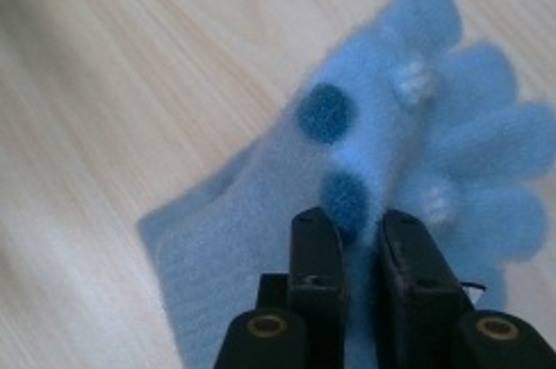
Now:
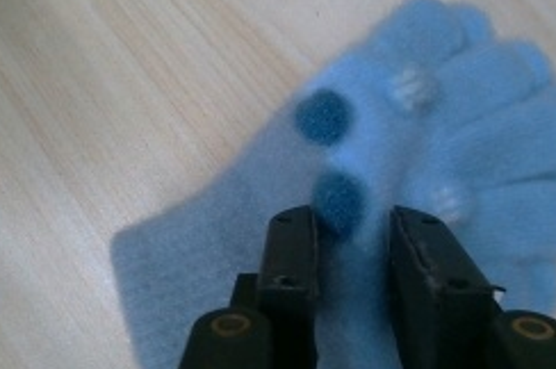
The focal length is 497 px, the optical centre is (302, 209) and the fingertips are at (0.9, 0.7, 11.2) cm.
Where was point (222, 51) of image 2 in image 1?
[216, 84]
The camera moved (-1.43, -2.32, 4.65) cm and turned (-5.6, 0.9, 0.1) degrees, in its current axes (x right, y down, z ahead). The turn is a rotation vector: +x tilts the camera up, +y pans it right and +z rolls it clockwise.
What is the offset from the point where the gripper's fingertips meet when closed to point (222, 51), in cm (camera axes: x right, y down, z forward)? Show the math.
In image 1: (216, 84)
Lens distortion: small
With the camera's turn undone = (216, 84) rotated by (5.6, -0.9, -0.1) degrees = (205, 31)
Disparity in y = 31 − 51 = -20 px
Pixels from centre = 31 − 209 = -178 px
Depth = (focal length × move down − pixels from centre × move ahead) ÷ disparity = (497 × (-2.32) − (-178) × 4.65) ÷ (-20) = (-1153.04 − (-827.7)) ÷ (-20) = -325.34 ÷ (-20) = 16.3 cm
Right of the camera = (x − centre x) × depth ÷ focal length = (222 − 302) × 16.3 ÷ 497 = -2.6 cm
Down from the camera = (y − centre y) × depth ÷ focal length = (51 − 209) × 16.3 ÷ 497 = -5.2 cm
Offset = (right, down, depth) − fingertips = (-2.6, -5.2, 16.3) − (0.9, 0.7, 11.2) = (-3.5, -5.9, 5.1) cm
Between the fingers? no
